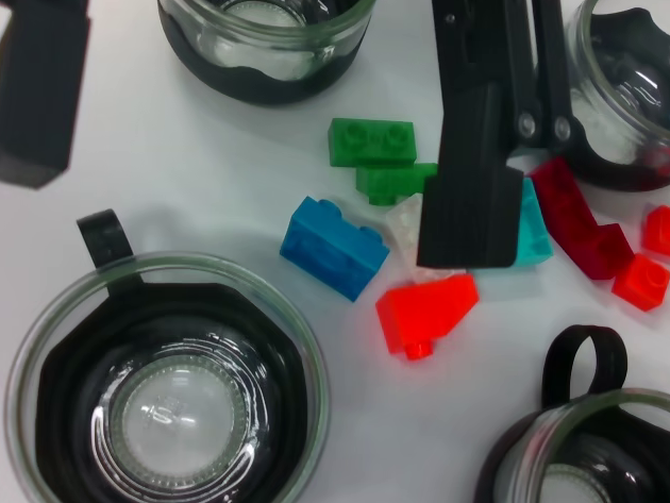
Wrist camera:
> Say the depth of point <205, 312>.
0.19 meters
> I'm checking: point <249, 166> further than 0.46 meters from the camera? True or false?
false
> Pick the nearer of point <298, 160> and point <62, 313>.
point <62, 313>
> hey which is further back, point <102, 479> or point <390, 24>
point <390, 24>
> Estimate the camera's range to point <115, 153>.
0.23 meters
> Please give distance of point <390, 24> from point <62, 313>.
0.18 meters
